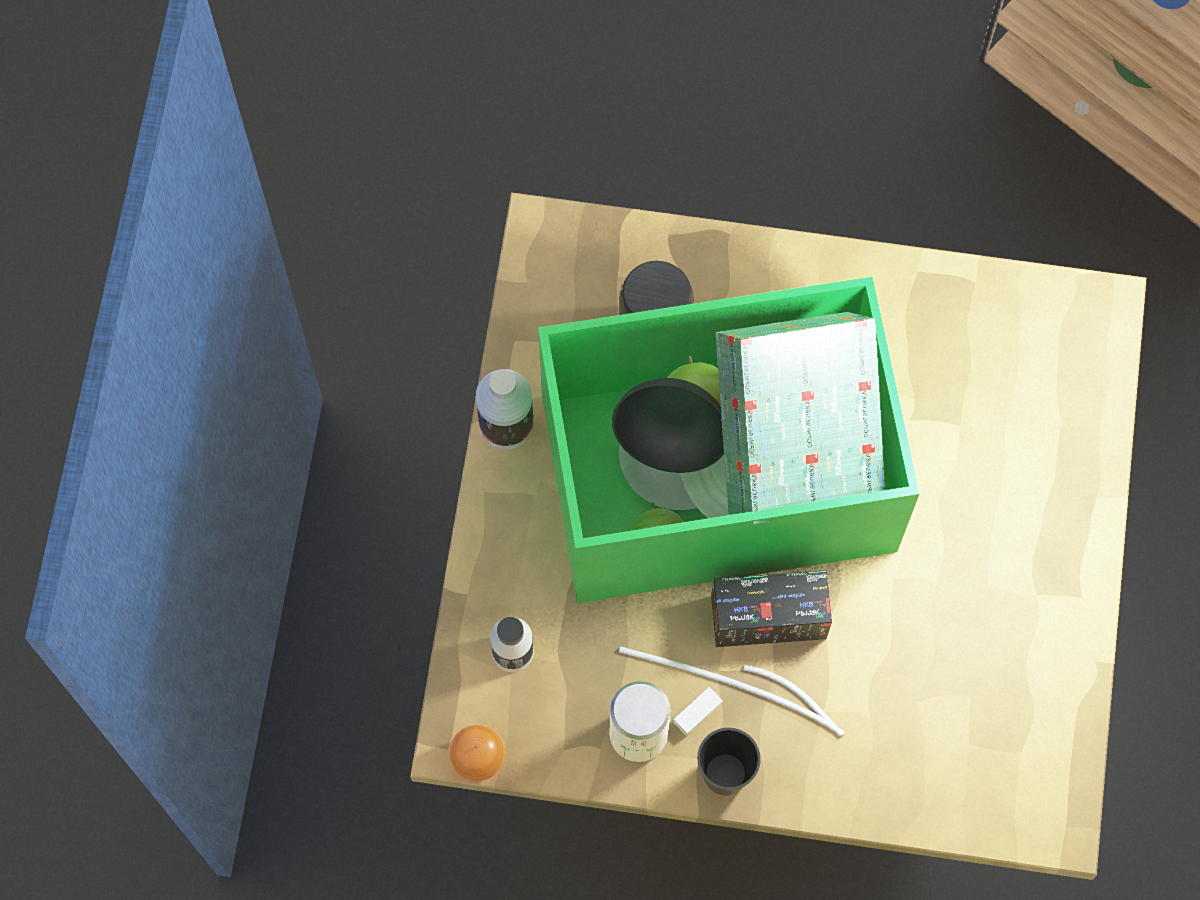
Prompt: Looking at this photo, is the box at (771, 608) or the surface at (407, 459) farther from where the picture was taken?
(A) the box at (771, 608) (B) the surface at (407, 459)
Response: (B) the surface at (407, 459)

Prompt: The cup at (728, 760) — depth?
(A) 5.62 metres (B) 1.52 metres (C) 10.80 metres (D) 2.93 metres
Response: (D) 2.93 metres

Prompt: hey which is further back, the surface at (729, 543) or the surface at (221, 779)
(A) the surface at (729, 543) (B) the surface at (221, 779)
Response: (B) the surface at (221, 779)

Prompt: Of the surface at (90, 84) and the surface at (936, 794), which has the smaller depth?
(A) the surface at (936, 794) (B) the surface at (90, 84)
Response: (A) the surface at (936, 794)

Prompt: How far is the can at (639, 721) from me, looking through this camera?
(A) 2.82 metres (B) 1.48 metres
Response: (A) 2.82 metres

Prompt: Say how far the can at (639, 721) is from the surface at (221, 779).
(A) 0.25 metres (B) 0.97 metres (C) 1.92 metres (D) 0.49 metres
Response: (B) 0.97 metres

